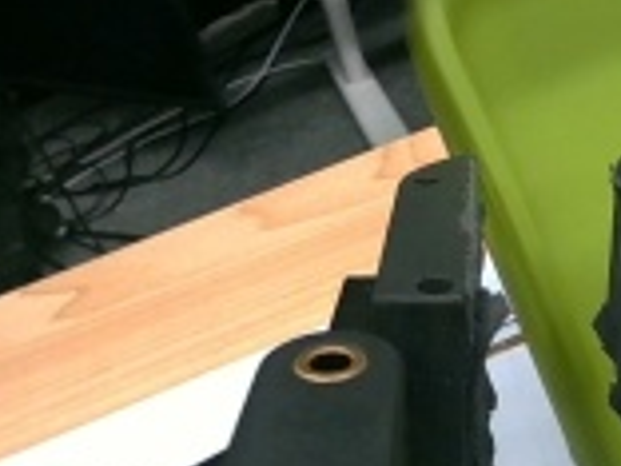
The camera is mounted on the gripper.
Is the surface at column 300, row 296 more in the foreground than the surface at column 65, row 109? (yes/no) Answer: Yes.
Is the surface at column 137, row 97 more in the foreground than the surface at column 372, row 229? (yes/no) Answer: No.
Is the surface at column 25, row 69 more in the foreground than the surface at column 53, row 332? (yes/no) Answer: No.
Please compute the straight-line distance between the surface at column 53, row 332 and the surface at column 300, row 296. Measure in meters. Answer: They're about 0.08 metres apart.
how far is it the surface at column 372, row 229 to the surface at column 65, row 109
Measure in meters. Answer: It comes to 1.64 metres.
Quick sanity check: the surface at column 121, row 125 more than 4 metres out from the camera? (yes/no) Answer: No.
Distance, the surface at column 121, row 125 to the surface at column 25, row 69 in meters? Answer: Around 0.25 metres.
